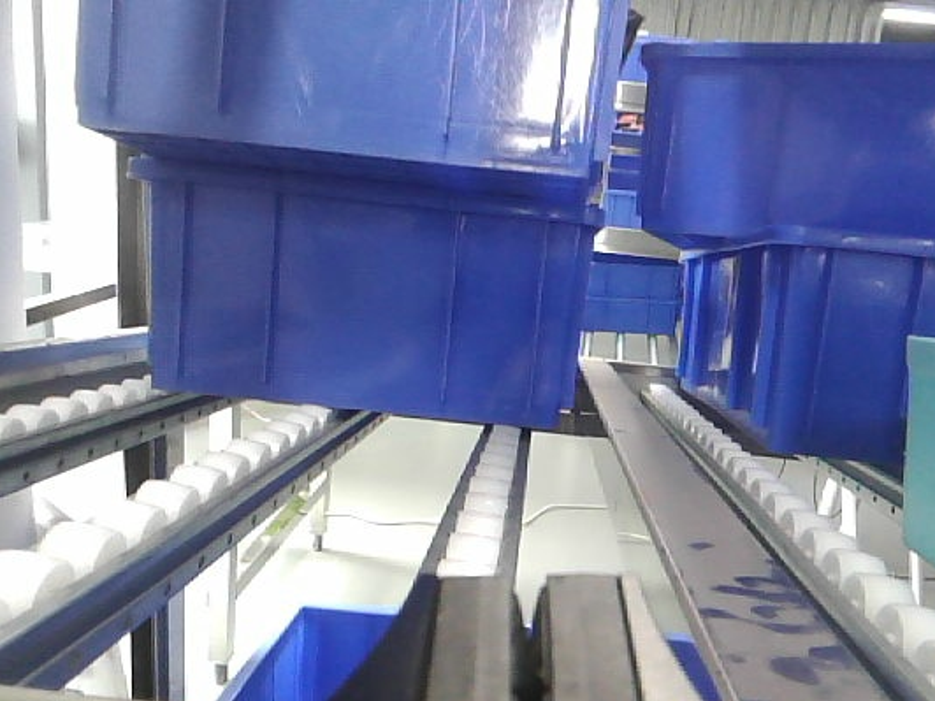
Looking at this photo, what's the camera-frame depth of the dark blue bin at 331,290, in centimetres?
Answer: 65.0
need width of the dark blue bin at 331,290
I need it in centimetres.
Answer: 16.9
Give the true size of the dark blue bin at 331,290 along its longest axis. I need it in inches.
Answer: 12.5
